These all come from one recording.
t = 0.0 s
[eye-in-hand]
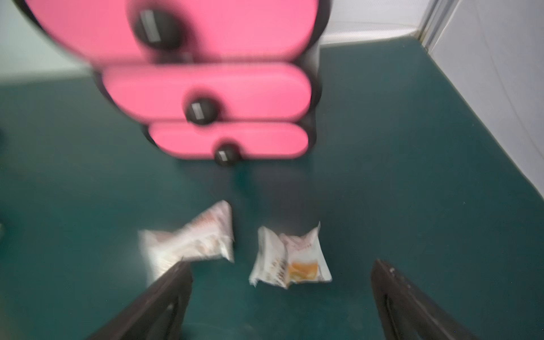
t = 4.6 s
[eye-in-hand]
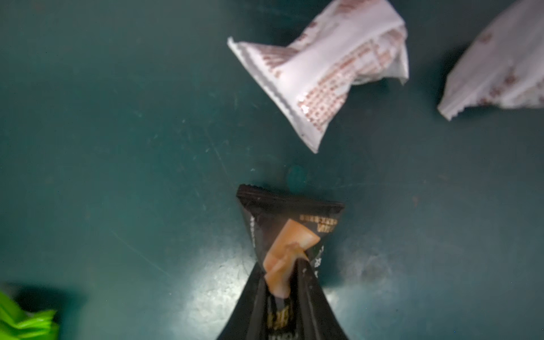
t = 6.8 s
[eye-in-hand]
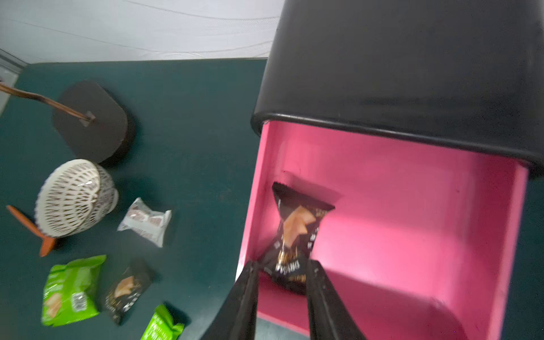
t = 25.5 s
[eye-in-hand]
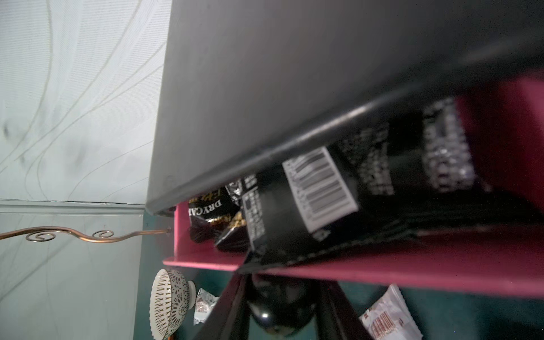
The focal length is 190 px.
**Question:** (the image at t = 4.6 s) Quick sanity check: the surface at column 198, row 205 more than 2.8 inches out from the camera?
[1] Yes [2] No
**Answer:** 1

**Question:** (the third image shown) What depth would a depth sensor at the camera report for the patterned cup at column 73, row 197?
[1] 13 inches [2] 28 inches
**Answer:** 1

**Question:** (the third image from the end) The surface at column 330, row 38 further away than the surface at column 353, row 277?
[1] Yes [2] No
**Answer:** 2

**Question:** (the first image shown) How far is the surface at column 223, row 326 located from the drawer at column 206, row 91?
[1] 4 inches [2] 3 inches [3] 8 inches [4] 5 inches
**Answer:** 3

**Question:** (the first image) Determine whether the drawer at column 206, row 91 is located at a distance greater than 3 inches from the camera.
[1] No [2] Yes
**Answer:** 2

